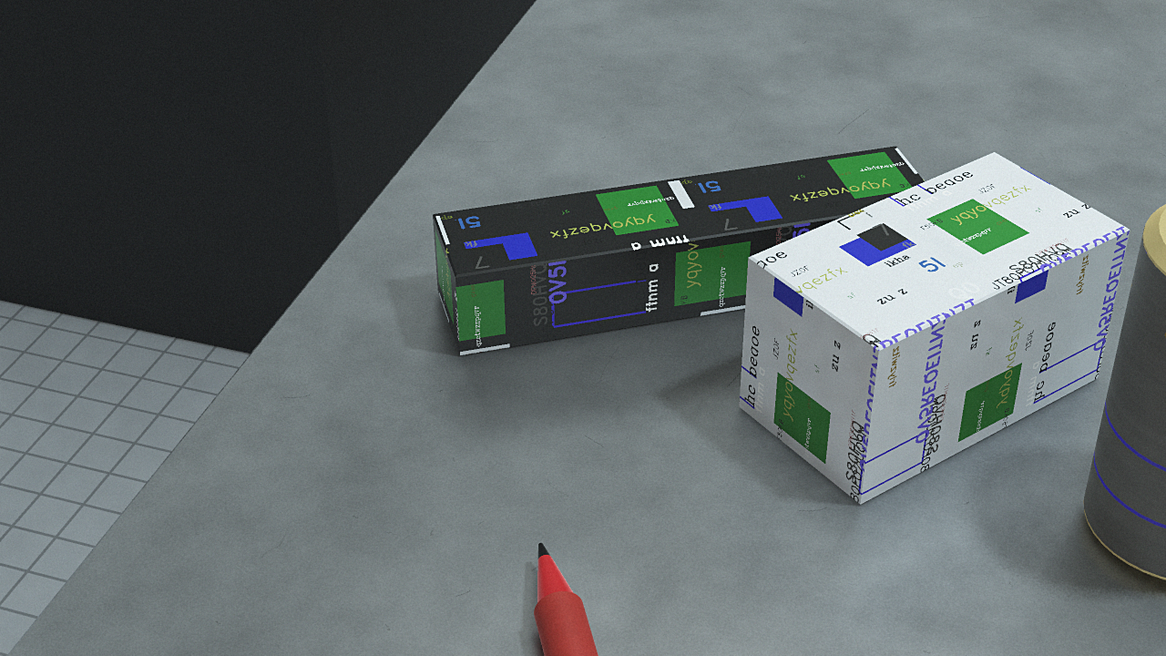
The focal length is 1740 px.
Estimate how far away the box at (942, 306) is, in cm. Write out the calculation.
True size ≈ 15.2 cm
Edges: (746, 411), (1110, 218)
Size in pixels = √((1110 − 746)² + (411 − 218)²) = 412 px
Distance from the camera = focal length × true size ÷ size in pixels = 1740 × 15.2 ÷ 412 = 64.2 cm
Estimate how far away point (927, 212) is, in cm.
64.8
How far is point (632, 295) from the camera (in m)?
0.700
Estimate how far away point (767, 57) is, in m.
0.896
